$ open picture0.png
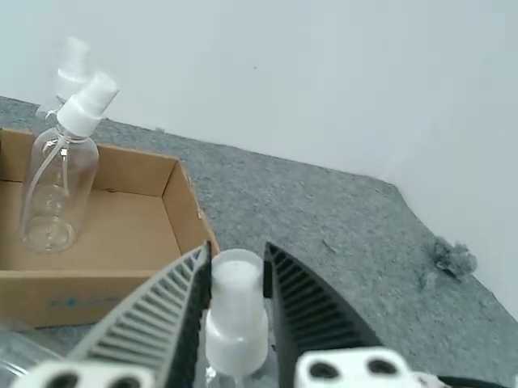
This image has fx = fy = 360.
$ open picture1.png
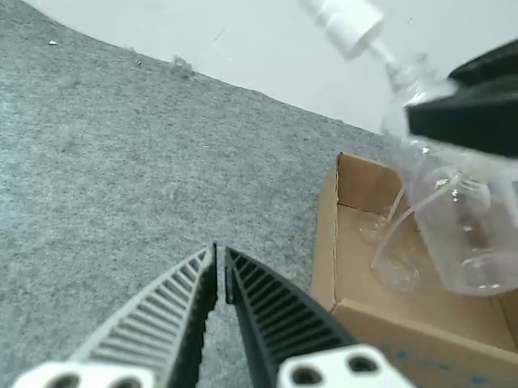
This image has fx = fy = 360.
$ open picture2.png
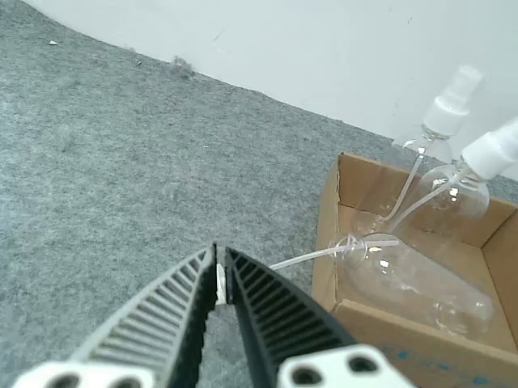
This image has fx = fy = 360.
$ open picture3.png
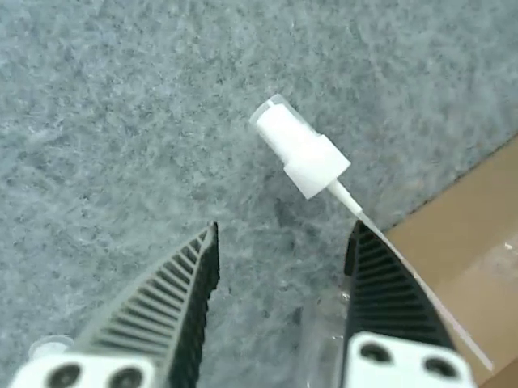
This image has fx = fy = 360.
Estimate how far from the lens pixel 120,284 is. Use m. Maybe 0.165 m.
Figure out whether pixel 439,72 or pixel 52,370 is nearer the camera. It looks like pixel 52,370 is nearer.
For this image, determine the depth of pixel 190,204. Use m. 0.165 m or so.
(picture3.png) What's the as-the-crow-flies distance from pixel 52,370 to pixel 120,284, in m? I get 0.097 m.
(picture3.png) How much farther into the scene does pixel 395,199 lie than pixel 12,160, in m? Estimated 0.048 m.
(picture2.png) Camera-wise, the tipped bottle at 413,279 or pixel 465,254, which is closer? The tipped bottle at 413,279 is the nearer one.
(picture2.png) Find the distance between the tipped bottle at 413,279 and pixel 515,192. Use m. I'd say 0.236 m.
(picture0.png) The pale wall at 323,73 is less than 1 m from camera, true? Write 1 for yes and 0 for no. 1
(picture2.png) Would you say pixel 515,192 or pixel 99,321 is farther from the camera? Pixel 515,192 is further.
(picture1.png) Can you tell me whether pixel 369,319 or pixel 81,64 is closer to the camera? It looks like pixel 369,319 is nearer.
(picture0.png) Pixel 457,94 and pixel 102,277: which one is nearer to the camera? Pixel 102,277 is in front.
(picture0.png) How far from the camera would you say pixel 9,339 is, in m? Roughly 0.214 m.
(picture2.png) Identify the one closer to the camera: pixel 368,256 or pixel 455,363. Should be pixel 455,363.
